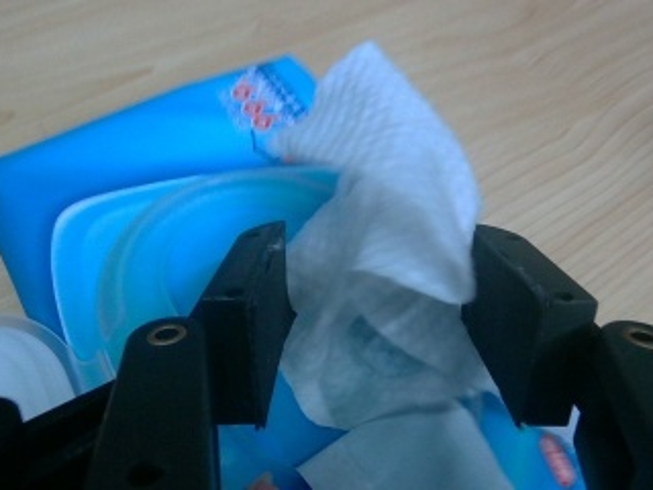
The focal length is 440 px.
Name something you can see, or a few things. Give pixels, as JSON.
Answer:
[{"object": "white wipe", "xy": [384, 223]}]

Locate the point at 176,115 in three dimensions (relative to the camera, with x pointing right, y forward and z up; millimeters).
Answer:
(-48, 144, 42)

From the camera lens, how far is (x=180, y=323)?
72 mm

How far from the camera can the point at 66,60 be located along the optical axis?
0.25m

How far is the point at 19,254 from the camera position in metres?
0.12

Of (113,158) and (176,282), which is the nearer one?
(176,282)

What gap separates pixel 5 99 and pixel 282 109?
0.17m

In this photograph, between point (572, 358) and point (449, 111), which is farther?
point (449, 111)

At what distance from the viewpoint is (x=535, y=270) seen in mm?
79

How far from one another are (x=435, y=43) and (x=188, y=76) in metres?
0.15

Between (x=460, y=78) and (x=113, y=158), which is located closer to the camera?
(x=113, y=158)

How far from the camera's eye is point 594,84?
26.4 centimetres

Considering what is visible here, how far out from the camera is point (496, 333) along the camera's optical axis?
8.5 cm

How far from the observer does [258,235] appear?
9.7 cm

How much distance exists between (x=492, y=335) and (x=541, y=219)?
14.8 cm

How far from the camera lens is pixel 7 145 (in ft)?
0.70

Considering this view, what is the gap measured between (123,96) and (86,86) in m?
0.02

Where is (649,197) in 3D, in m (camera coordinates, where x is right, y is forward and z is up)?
(0.168, 0.224, 0.025)
